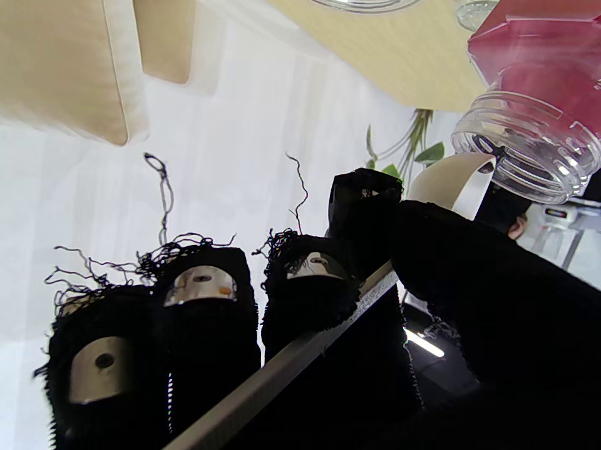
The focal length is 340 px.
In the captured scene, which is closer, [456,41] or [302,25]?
[456,41]

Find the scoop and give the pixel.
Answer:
(452, 182)

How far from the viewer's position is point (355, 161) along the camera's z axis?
82.5 cm

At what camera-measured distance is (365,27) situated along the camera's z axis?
1.731 ft

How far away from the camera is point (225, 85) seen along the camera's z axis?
0.51 m

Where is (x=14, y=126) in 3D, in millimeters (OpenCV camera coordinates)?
(-295, -102, 340)

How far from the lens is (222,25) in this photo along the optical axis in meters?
0.49

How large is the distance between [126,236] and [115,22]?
0.26 meters

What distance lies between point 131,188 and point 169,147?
0.08m

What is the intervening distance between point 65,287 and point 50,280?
19mm

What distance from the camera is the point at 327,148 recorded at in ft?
2.40

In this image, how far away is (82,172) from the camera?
0.39 m

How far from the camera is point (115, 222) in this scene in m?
0.43

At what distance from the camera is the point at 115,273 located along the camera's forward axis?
447 mm

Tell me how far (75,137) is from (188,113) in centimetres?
14.9

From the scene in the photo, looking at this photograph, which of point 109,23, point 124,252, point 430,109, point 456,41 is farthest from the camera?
point 430,109

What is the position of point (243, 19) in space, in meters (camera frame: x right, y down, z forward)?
(-0.087, -0.313, 0.516)

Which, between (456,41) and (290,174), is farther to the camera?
(290,174)
